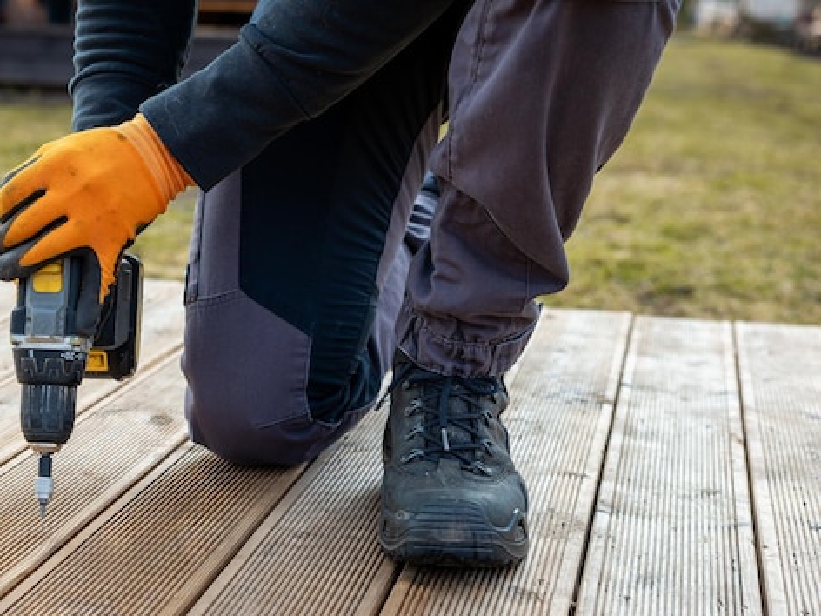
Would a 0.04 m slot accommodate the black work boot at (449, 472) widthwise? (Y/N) N.
